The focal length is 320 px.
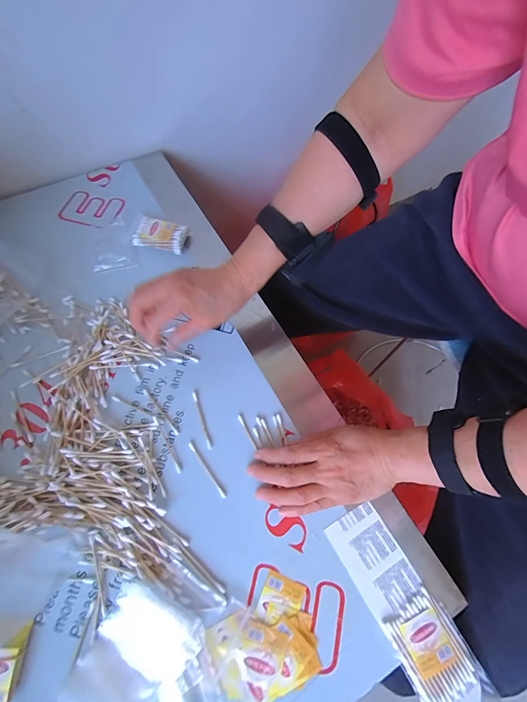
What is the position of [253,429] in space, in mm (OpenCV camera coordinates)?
(-11, 93, 383)

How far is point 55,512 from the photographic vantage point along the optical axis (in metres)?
0.325

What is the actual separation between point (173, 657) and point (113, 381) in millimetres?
283

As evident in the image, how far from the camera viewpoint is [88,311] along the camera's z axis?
0.442 metres

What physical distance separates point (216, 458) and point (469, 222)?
1.310 ft

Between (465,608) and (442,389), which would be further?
(442,389)

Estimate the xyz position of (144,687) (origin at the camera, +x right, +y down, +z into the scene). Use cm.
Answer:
(-10.4, 29.4, 28.2)

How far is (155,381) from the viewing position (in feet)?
1.335

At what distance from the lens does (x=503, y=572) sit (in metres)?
0.328

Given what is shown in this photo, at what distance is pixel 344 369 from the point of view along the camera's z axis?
670 millimetres

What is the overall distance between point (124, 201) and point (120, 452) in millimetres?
412

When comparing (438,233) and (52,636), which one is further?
(438,233)

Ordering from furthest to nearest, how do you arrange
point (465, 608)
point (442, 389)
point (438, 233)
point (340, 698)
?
point (442, 389), point (438, 233), point (465, 608), point (340, 698)

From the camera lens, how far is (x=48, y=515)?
32.1 centimetres

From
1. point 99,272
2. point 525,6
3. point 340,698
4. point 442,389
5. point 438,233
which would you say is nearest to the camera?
point 525,6

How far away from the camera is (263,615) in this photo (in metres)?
0.310

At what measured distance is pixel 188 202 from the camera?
548mm

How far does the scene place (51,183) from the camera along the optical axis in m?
0.560

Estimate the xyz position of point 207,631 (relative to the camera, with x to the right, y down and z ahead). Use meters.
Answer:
(-0.053, 0.263, 0.304)

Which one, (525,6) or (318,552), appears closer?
(525,6)

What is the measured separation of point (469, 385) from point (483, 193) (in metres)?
0.239

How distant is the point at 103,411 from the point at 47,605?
18.8 centimetres

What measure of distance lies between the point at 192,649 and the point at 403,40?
0.505 metres
